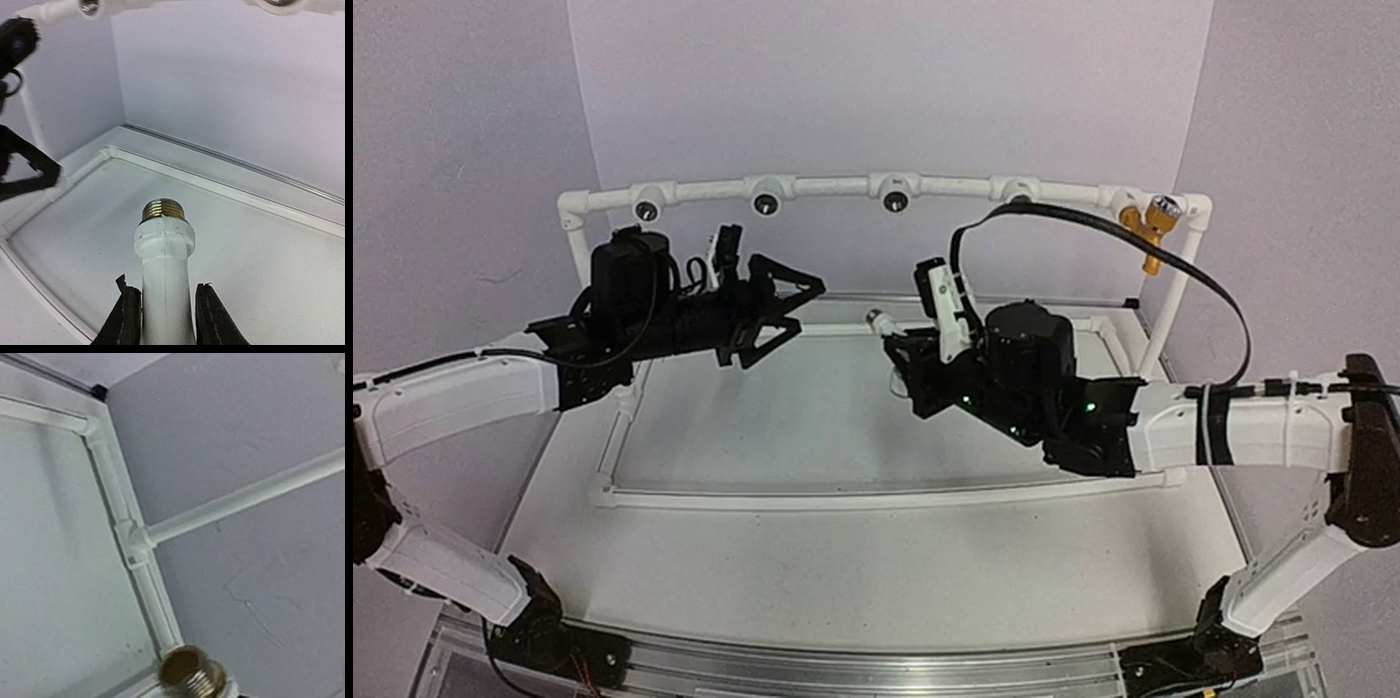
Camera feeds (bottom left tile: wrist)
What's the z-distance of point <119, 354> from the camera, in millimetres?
805

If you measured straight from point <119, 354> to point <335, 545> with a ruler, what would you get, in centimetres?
46.8

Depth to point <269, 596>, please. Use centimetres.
75.7

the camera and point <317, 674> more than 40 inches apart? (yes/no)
No

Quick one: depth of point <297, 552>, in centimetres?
74.2

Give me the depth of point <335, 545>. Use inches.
28.3

